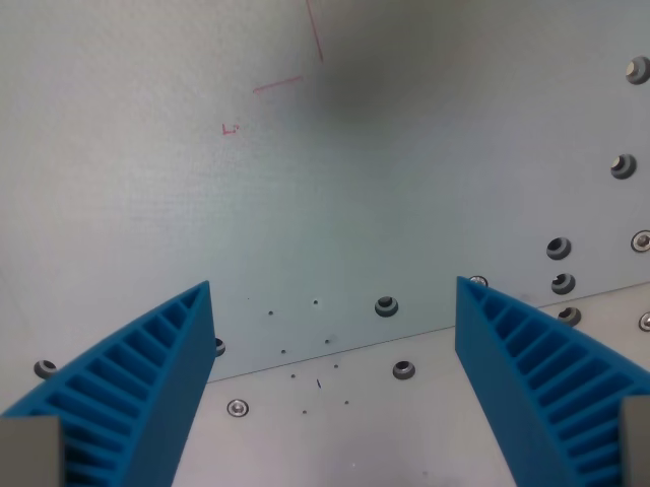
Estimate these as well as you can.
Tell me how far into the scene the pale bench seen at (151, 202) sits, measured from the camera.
44.3 centimeters
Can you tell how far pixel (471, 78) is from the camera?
41.3 centimeters
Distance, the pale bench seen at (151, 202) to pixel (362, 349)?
20.0 centimeters
